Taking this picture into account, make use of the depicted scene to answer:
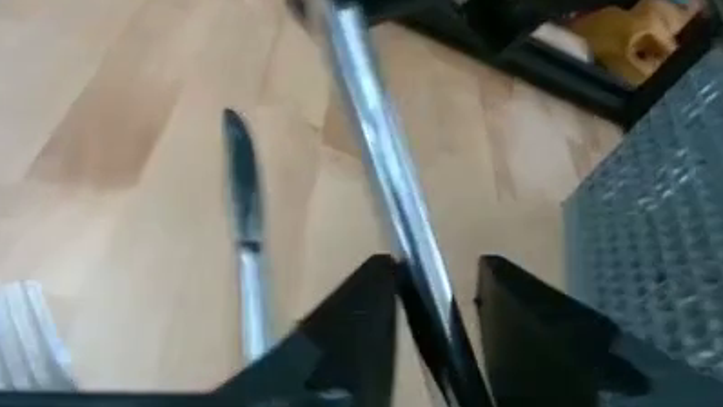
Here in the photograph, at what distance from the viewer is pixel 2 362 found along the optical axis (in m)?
0.220

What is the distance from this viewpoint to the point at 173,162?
1.045ft

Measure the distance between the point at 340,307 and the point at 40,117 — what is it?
27.8 cm

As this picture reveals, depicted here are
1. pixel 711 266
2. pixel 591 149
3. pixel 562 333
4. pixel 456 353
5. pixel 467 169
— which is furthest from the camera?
pixel 591 149

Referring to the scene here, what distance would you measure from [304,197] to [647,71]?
1239mm

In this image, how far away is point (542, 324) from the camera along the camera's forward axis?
0.241 feet

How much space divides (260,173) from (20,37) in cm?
15.4

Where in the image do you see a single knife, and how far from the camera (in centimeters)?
(242, 237), 30.6 centimeters

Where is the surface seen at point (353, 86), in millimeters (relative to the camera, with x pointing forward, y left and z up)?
(98, 1, 20)

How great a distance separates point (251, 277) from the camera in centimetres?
29.3

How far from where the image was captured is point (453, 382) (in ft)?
0.309

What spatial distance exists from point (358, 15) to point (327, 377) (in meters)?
0.062

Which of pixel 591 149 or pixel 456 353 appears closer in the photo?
pixel 456 353

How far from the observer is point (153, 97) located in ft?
1.123

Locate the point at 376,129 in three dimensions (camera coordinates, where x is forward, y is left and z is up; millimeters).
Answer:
(96, -3, 12)

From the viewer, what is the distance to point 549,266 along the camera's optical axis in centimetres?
40.8

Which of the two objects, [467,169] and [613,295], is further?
[467,169]

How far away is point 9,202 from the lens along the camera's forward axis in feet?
0.860
